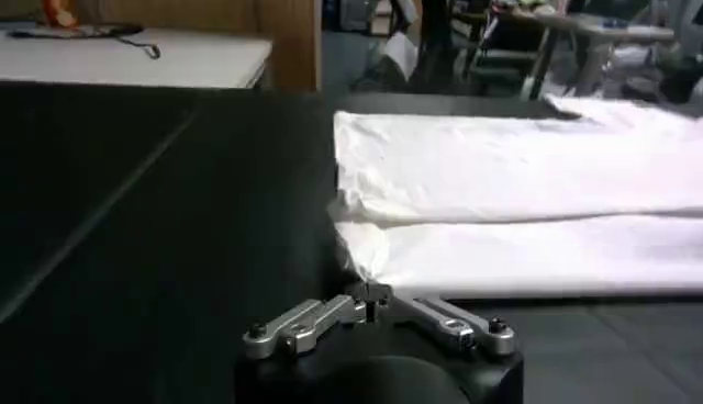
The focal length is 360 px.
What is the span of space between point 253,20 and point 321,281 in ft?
4.091

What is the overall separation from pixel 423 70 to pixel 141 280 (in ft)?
5.734

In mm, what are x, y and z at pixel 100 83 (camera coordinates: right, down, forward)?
(-418, -199, 605)

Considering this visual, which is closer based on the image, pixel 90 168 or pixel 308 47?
pixel 90 168

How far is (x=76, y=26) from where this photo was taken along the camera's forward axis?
105.5 cm

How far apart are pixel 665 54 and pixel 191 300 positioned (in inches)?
91.32

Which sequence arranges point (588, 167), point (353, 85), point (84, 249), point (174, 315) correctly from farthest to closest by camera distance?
point (353, 85) → point (588, 167) → point (84, 249) → point (174, 315)

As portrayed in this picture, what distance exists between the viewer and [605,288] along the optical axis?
25.0 centimetres

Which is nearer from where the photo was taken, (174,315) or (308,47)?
(174,315)

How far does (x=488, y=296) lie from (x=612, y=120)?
1.492ft

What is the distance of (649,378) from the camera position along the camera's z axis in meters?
0.201

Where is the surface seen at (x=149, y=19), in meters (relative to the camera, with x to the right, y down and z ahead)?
(-0.668, -0.616, 1.208)

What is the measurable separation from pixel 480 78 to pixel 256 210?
4.699 ft

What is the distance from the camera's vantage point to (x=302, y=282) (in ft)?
0.835

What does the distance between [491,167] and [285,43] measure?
0.911 meters

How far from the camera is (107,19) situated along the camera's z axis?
1194 mm

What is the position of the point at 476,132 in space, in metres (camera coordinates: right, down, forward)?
(0.166, -0.091, 0.471)

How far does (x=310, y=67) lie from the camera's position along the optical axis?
1.046 m

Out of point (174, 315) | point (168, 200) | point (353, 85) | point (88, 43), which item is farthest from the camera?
point (353, 85)

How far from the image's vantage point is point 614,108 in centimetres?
56.9

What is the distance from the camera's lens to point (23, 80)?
1.990 feet

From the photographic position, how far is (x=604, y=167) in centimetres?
39.5

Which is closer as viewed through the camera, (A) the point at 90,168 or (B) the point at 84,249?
(B) the point at 84,249
